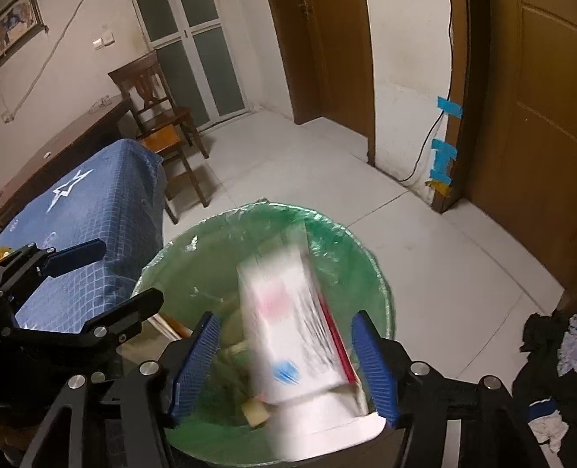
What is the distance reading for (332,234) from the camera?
0.249 meters

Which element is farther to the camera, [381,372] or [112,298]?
[112,298]

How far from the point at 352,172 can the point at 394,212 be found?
39.8cm

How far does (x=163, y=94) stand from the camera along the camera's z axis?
1.861m

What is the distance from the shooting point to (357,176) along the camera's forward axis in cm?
145.2

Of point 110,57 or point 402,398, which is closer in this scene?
point 402,398

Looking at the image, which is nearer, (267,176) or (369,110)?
(369,110)

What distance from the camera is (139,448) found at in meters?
0.038

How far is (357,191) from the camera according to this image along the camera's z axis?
4.478ft

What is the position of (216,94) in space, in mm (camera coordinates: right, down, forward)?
(-668, -1326, 2198)

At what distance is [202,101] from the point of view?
2176 millimetres

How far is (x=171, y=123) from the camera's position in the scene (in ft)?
5.450

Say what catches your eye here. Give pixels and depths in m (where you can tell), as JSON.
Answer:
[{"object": "blue checked cloth", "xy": [87, 207], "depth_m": 0.352}, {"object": "green liner", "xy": [368, 264], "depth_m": 0.218}, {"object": "white tablet box", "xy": [290, 333]}, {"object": "wooden chair", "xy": [156, 113], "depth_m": 1.928}]

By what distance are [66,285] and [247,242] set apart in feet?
0.780

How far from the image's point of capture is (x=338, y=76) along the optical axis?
5.234 feet

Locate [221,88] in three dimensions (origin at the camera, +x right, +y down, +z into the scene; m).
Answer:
(-0.623, -1.380, 2.187)

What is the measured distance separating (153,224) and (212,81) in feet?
7.203

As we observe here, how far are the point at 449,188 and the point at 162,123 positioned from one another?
1.941 meters
